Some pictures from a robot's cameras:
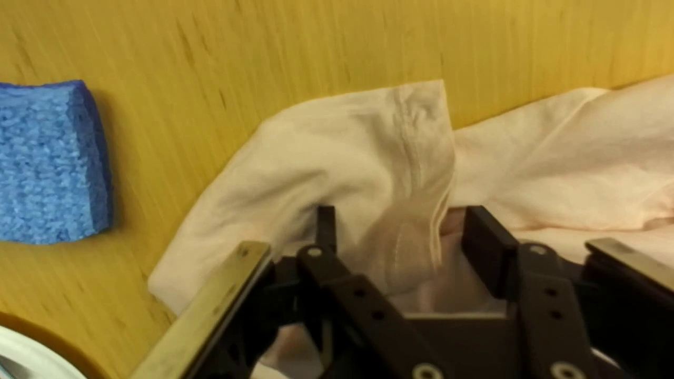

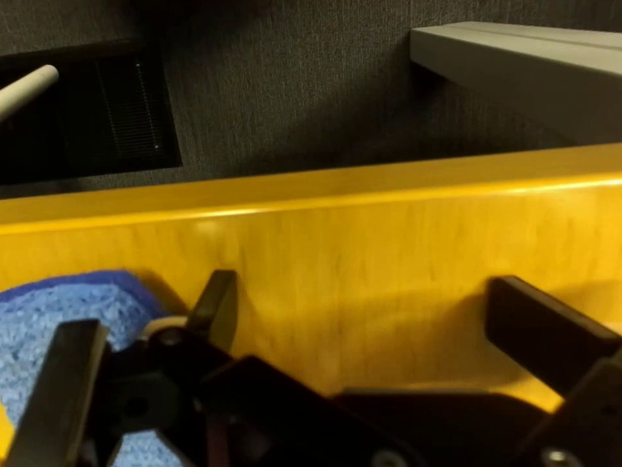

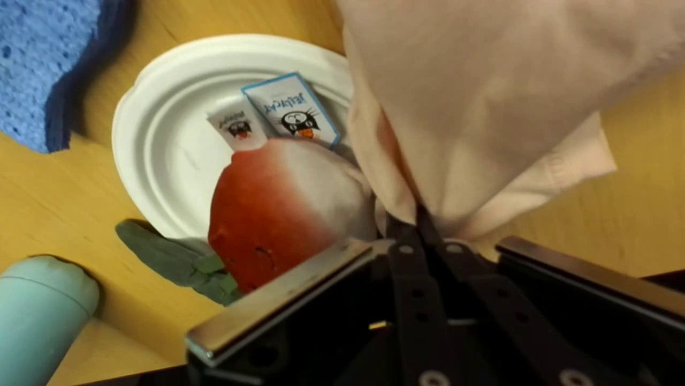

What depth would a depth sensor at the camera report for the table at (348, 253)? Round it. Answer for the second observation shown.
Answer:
around 15 centimeters
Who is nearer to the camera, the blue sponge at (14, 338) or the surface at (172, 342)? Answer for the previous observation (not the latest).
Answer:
the surface at (172, 342)
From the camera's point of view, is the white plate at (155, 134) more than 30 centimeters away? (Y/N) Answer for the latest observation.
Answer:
N
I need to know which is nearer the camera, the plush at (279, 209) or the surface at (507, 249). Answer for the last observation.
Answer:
the surface at (507, 249)
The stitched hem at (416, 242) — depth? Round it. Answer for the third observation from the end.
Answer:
around 16 centimeters
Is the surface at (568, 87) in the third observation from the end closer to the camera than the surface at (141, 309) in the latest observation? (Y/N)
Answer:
Y
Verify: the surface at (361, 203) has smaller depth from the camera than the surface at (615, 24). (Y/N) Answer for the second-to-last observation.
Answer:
Y
